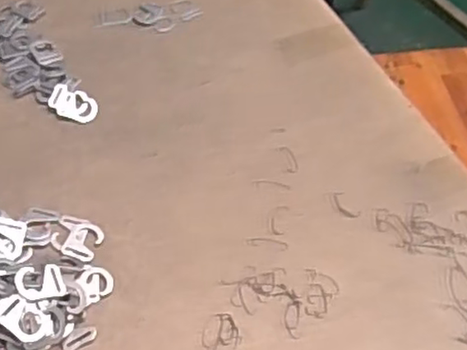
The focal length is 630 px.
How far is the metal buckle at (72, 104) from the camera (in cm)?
75.1
